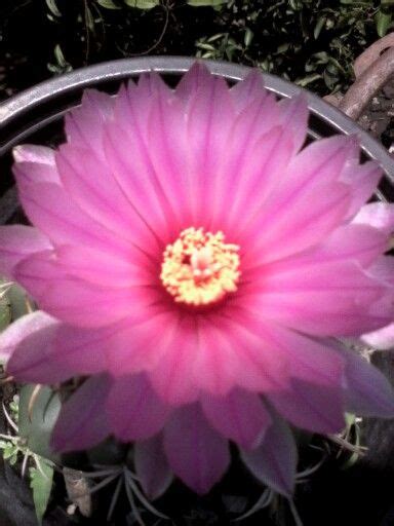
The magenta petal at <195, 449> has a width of 1.5 cm.
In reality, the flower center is 2.2 cm wide.
